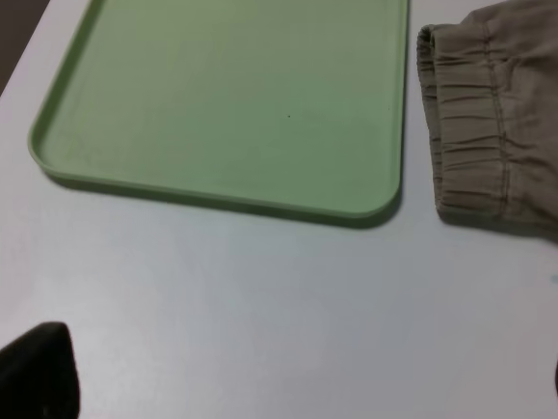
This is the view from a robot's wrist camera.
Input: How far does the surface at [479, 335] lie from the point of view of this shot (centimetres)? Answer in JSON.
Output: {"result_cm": 36.7}
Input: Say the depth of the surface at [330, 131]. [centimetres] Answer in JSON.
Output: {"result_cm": 44.5}
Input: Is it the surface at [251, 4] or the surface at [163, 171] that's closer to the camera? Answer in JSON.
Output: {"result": "surface at [163, 171]"}
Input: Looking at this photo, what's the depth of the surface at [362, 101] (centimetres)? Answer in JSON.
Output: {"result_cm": 46.3}
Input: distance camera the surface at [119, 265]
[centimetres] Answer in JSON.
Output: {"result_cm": 38.1}
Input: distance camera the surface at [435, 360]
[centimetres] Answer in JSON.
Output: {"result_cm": 35.7}
